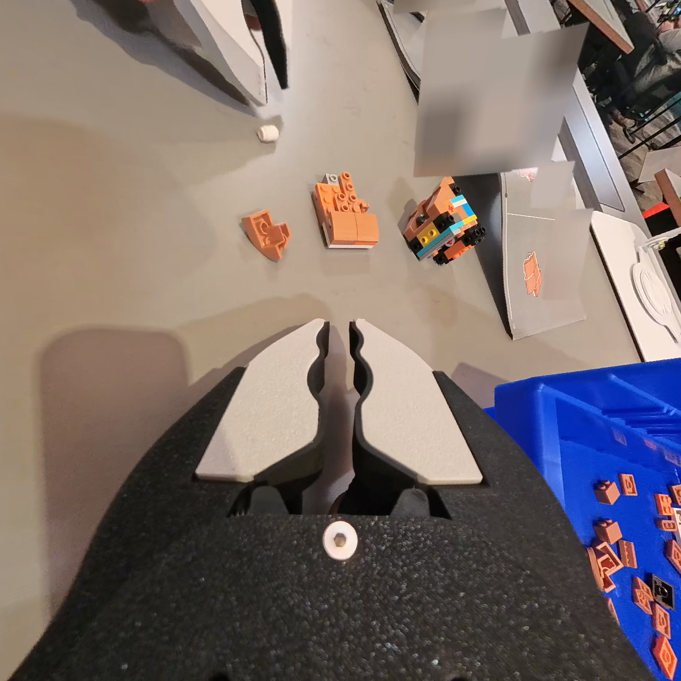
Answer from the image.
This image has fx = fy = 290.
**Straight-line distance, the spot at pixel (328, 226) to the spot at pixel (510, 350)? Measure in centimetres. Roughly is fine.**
It comes to 17 cm.

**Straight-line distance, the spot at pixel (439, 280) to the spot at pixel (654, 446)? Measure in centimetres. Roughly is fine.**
It comes to 19 cm.

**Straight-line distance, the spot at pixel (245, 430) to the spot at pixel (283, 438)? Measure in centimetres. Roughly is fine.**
It comes to 1 cm.

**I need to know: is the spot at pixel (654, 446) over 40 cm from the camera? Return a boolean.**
False

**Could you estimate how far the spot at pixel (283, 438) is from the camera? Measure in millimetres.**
The camera is 72 mm from the spot at pixel (283, 438).

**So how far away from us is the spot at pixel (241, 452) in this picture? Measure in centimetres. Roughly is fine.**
Close to 7 cm.

